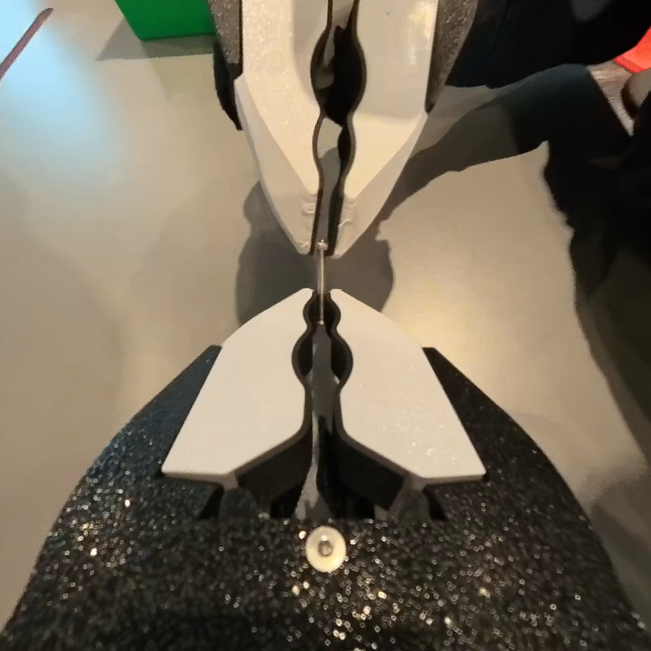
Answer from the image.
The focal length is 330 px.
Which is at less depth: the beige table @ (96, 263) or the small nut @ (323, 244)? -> small nut
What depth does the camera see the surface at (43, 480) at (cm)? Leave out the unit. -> 17
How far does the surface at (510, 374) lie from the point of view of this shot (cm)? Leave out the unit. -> 17
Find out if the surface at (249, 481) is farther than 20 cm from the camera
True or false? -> False.
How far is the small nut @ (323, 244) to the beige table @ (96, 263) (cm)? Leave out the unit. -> 20
